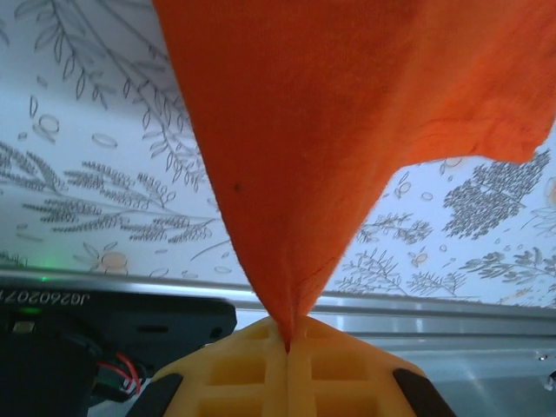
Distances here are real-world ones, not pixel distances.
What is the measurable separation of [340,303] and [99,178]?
0.524 feet

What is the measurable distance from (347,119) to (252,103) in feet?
0.093

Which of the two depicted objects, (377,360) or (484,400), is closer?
(377,360)

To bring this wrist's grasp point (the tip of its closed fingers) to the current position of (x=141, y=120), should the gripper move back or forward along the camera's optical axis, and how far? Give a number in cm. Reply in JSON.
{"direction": "forward", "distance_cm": 2.2}

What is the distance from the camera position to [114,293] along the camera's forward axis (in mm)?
168

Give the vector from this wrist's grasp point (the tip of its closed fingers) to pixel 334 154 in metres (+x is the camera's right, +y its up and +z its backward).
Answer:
(0.014, 0.050, -0.004)

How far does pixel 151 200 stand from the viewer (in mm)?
137

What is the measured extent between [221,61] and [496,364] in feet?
1.431

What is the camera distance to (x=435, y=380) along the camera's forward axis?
1.196 ft

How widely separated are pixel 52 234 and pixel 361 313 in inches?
7.42

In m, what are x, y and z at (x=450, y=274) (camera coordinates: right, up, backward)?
(0.114, -0.044, -0.227)

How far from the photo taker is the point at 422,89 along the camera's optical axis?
0.364 feet

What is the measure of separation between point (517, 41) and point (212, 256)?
151 mm

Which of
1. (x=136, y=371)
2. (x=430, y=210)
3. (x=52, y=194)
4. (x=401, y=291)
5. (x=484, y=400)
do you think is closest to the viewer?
(x=52, y=194)

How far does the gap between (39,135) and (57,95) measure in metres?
0.017

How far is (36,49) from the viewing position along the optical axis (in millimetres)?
96

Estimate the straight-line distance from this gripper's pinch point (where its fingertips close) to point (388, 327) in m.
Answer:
0.192

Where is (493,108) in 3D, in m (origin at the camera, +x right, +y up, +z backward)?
(0.085, 0.041, -0.135)

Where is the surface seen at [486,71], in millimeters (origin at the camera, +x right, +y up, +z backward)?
(74, 50, -122)

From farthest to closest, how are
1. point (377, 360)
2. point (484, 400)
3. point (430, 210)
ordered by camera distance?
point (484, 400) > point (430, 210) > point (377, 360)

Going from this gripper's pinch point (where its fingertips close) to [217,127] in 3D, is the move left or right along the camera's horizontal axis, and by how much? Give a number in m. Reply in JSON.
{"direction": "left", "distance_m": 0.019}

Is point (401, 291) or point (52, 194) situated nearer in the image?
point (52, 194)

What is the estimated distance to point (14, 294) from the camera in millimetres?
151

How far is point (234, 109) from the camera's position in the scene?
0.303 ft

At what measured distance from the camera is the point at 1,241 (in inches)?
5.27

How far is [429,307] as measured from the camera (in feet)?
0.824

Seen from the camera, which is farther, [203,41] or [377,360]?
[203,41]
